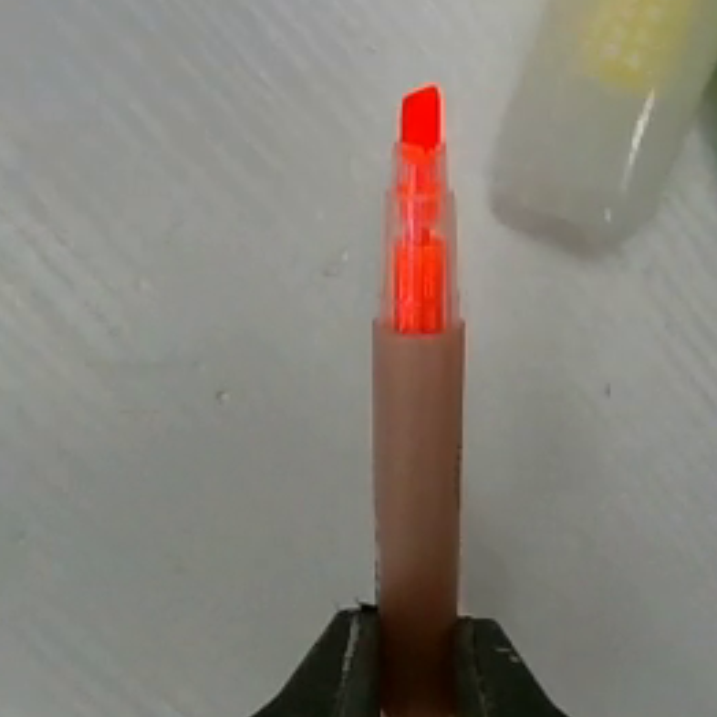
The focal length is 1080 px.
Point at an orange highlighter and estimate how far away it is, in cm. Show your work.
Location: (420, 335)
Endpoints: (376, 469), (458, 469)
Size in pixels = 458 - 376 = 82 px
Actual size ~ 1.0 cm
Depth = focal length * actual size / size in pixels = 1080 * 1.0 / 82 = 13.2 cm
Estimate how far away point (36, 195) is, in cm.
15.6
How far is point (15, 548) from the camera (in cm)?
17.5
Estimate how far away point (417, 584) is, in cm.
13.6
